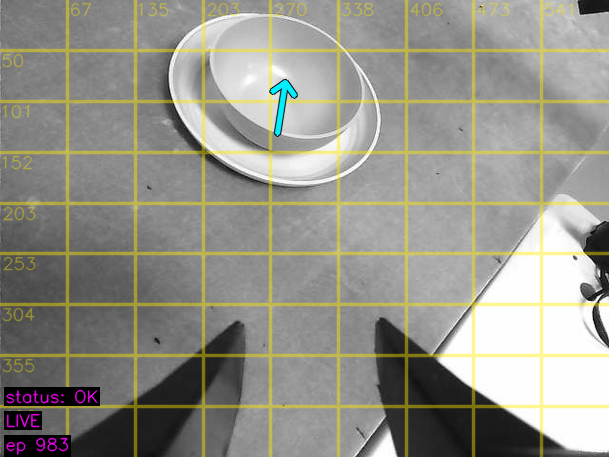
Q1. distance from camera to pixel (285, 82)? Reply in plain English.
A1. 43.6 cm.

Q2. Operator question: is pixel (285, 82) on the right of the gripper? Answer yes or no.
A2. No.

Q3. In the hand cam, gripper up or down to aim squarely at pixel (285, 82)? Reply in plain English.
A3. Up in the wrist-cam view.

